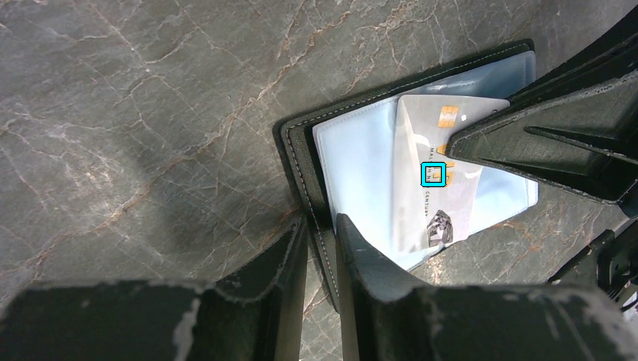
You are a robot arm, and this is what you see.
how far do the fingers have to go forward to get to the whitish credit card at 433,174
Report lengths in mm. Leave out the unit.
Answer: 32
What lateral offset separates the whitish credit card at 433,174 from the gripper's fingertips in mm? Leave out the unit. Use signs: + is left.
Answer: -60
